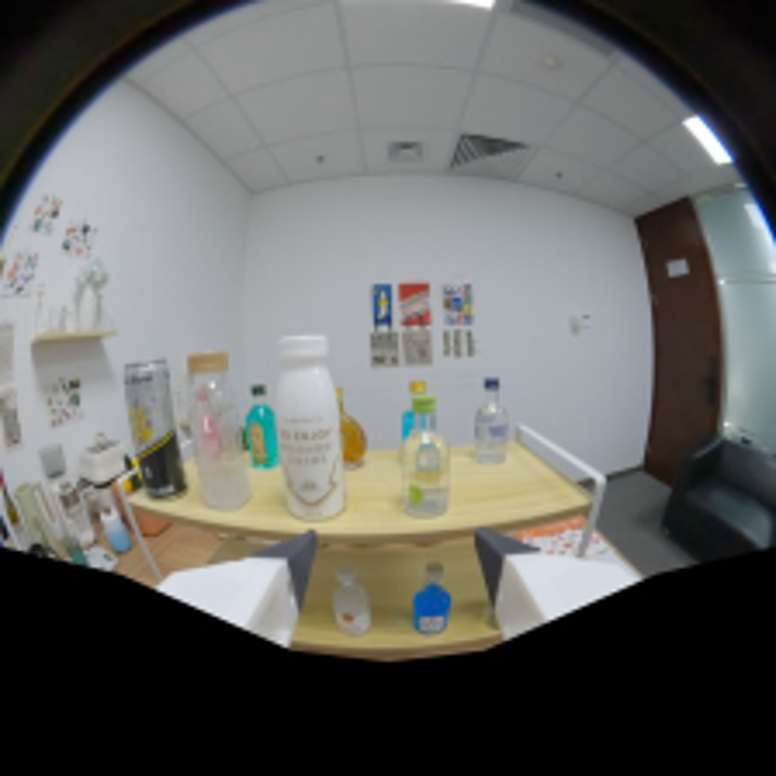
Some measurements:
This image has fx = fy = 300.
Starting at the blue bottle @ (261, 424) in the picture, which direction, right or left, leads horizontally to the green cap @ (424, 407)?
right
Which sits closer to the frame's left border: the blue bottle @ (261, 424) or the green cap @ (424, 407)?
the blue bottle
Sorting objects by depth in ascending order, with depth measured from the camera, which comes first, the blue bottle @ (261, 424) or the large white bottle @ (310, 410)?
the large white bottle
